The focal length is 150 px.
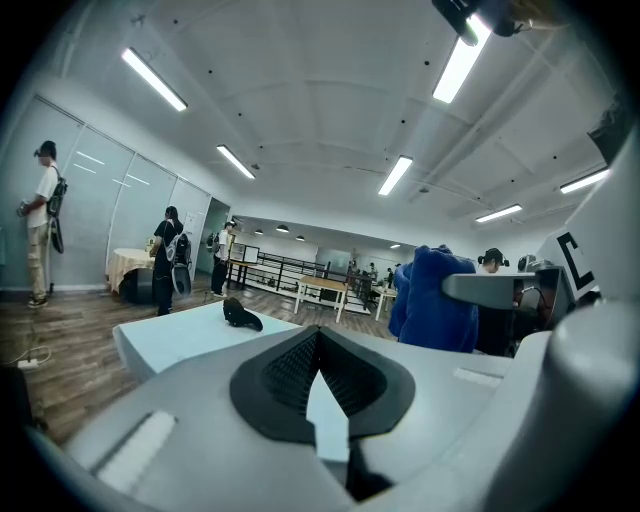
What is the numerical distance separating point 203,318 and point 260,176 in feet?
15.79

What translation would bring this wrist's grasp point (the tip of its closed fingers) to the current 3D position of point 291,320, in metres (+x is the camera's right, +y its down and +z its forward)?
(-0.507, 1.205, 2.515)

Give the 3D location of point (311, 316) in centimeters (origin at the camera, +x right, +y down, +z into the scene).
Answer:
(-14.8, 135.0, 303.0)

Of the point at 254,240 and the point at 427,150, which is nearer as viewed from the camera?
the point at 427,150

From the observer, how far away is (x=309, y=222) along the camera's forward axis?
4177 millimetres

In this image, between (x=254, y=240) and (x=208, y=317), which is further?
(x=254, y=240)

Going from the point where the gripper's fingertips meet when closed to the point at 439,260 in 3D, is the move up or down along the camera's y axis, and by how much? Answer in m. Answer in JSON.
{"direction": "up", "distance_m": 0.045}

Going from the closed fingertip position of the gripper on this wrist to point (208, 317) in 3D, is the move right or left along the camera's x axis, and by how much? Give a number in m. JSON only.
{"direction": "left", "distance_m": 0.656}

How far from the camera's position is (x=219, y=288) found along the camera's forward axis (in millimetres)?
2863

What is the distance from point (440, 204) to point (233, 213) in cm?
635.9

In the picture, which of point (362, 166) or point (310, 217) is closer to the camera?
point (362, 166)

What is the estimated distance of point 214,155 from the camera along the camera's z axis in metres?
3.01

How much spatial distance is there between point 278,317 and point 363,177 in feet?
12.83

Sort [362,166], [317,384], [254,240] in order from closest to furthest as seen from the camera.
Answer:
[317,384] < [362,166] < [254,240]

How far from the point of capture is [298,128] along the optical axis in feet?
8.30

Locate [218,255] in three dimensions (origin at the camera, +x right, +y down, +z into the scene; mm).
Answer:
(-2125, 65, 2872)

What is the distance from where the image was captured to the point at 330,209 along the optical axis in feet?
13.58

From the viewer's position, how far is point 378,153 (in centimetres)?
271.2

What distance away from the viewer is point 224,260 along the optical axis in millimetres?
2909

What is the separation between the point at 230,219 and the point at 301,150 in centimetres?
304.1

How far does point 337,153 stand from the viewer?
3.06 m

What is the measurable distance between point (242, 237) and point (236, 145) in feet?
12.51

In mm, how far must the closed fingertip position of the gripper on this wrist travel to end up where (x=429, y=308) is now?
109

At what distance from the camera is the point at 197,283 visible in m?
3.10

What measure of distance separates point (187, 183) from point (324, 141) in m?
3.13

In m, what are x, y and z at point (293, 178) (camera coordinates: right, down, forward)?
(-0.758, -2.247, 4.279)

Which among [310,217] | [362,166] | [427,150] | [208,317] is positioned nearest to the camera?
[208,317]
